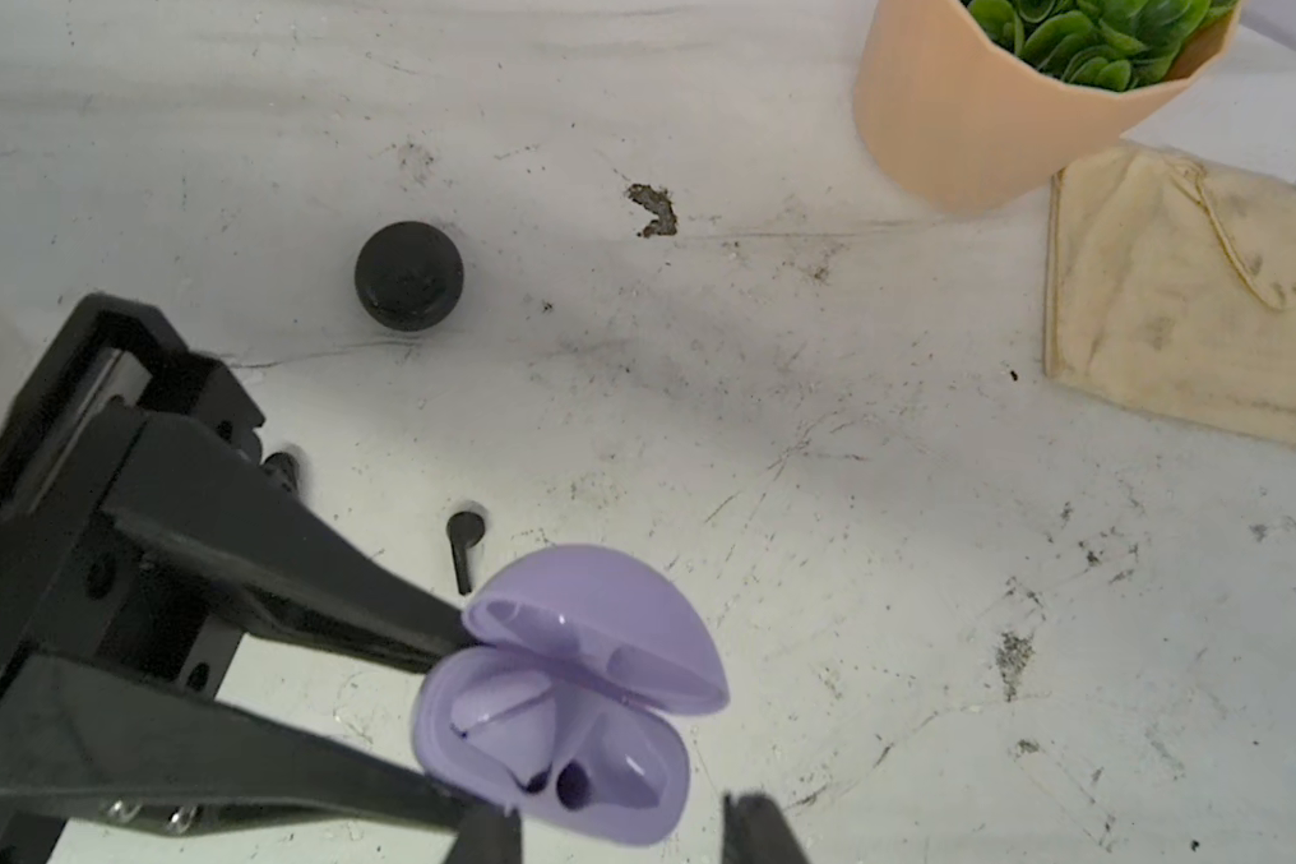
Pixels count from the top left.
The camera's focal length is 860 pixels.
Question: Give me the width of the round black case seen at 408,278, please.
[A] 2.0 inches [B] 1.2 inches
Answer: A

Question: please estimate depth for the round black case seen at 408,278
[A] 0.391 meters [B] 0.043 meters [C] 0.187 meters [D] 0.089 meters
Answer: A

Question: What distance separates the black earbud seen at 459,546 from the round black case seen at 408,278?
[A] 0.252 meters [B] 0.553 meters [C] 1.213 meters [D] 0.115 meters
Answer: D

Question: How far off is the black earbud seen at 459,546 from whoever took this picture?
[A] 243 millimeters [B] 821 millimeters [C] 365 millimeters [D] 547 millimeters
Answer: C

